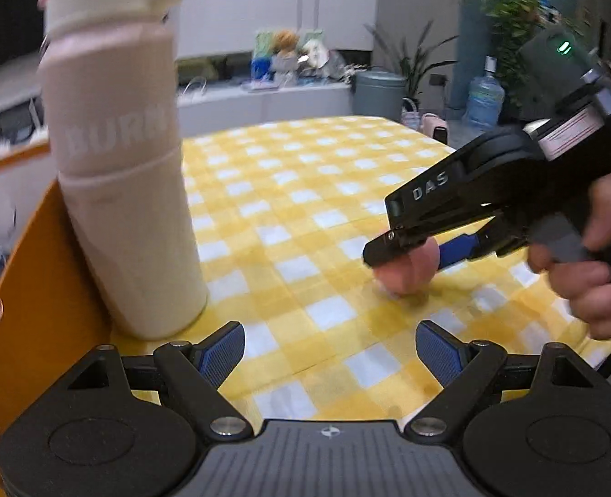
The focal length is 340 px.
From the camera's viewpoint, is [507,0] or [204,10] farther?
[507,0]

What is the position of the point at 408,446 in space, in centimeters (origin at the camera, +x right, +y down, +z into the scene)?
(1.8, 3.7, 5.3)

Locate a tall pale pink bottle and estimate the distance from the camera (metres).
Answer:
(126, 196), 0.173 metres

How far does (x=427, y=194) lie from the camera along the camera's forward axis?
6.62 inches

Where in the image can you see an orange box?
[31,269]

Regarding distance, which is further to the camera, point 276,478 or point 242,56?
point 242,56

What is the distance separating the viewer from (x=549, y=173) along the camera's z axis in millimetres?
135

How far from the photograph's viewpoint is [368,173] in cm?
46.2

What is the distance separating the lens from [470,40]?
75.12 inches

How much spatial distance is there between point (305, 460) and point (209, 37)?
1.772 metres

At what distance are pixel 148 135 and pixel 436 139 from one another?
1437mm

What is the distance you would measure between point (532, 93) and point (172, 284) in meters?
2.862

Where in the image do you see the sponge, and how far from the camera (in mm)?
(407,269), 239 mm

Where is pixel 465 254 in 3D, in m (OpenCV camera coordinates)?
(0.121, 0.005, 0.239)

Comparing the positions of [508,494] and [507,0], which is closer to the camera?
[508,494]

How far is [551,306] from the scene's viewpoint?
26.3 centimetres

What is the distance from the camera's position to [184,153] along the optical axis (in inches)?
20.07

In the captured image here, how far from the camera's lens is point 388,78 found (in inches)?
56.07

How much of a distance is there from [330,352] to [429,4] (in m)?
2.301

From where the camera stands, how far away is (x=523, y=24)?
1743 mm
